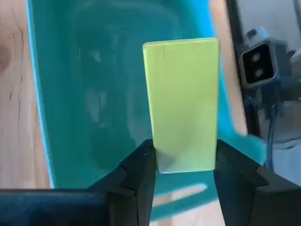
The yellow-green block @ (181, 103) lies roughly 3 cm from the fingertips.
